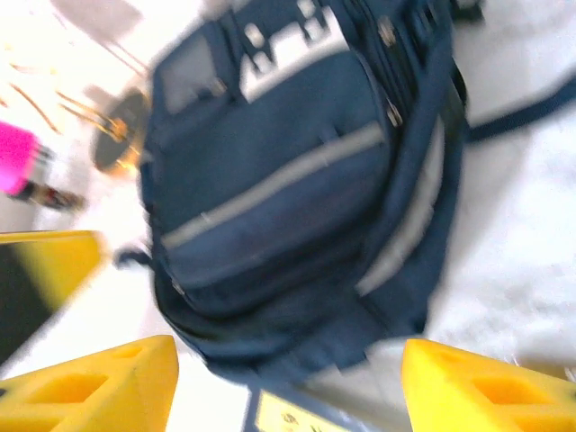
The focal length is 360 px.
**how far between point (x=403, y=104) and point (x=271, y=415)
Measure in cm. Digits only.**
27.0

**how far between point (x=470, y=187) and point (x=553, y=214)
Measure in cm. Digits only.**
5.7

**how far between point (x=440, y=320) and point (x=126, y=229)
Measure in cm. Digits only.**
44.7

